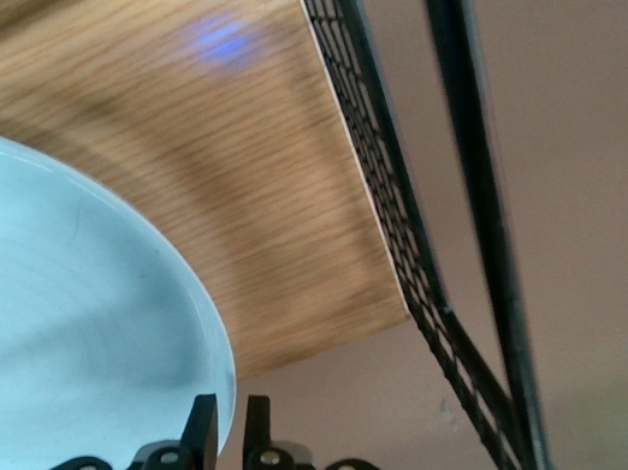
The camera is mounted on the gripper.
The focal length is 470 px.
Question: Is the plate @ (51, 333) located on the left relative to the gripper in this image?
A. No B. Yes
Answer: B

